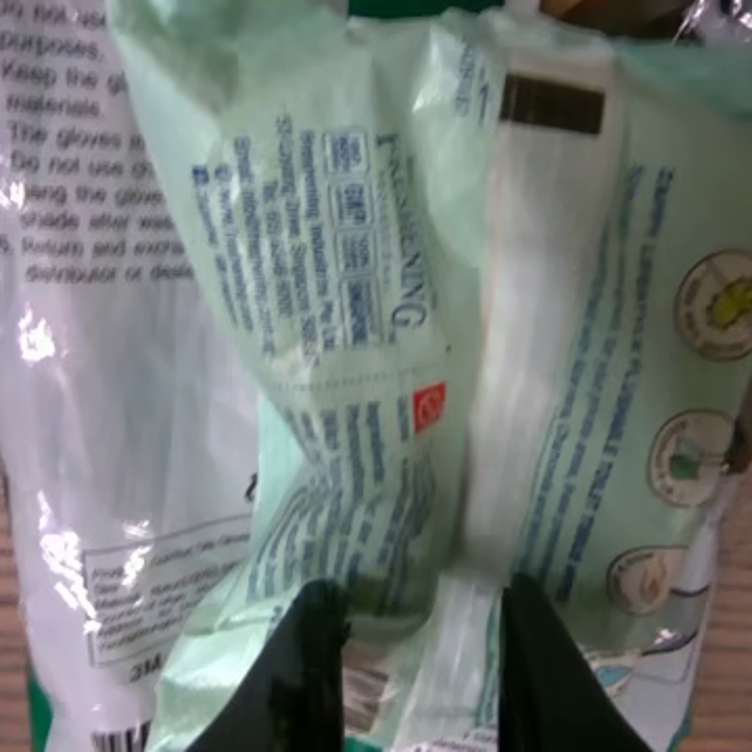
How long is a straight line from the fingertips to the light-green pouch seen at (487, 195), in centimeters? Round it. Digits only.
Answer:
6
